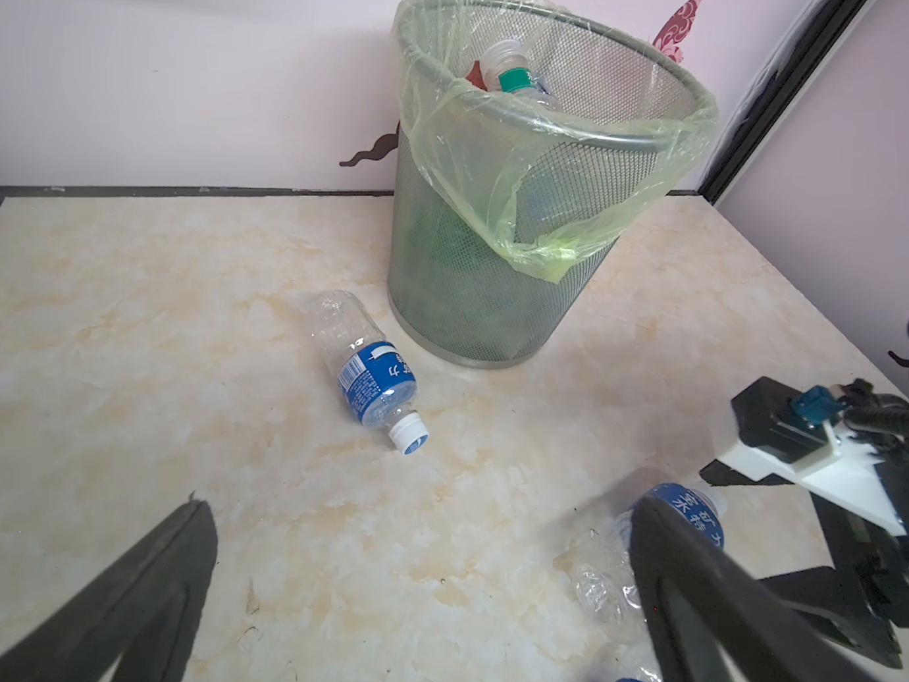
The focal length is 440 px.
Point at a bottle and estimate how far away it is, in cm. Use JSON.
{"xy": [373, 374], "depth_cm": 38.9}
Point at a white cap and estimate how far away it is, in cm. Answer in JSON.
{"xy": [408, 432], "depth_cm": 37.8}
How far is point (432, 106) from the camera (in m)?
0.303
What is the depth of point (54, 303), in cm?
44.8
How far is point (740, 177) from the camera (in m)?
0.850
